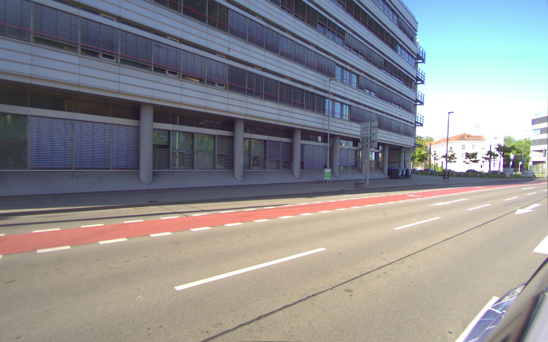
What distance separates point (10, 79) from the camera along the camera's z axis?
10392 mm

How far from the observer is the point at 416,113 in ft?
135

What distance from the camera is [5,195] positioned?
10.5 metres

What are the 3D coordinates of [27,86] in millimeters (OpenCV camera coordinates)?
(-9836, -3159, 11475)

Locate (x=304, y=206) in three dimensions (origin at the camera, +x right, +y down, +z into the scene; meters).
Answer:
(1.37, 1.50, 11.45)

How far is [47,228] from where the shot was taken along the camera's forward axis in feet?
22.8

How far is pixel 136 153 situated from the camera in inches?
569

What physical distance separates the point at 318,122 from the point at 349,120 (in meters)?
5.11

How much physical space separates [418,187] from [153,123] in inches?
783

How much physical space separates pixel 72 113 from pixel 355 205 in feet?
42.3

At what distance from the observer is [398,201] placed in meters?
13.3

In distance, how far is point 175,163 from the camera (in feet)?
53.5

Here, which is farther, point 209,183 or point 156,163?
point 209,183

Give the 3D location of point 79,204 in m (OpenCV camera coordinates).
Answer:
(-6.95, 1.28, 10.30)

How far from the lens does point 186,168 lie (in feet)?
54.4

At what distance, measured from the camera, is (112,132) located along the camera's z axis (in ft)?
44.8

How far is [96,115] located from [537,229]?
53.7ft

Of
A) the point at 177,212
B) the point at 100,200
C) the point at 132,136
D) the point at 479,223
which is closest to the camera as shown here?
the point at 479,223

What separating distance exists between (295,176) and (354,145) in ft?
35.2

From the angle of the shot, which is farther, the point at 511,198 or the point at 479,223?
the point at 511,198

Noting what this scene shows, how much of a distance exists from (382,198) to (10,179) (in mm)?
16257

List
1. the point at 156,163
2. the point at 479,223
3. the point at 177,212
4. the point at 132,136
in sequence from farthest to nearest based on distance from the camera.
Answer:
1. the point at 156,163
2. the point at 132,136
3. the point at 177,212
4. the point at 479,223

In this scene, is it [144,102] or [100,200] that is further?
[144,102]
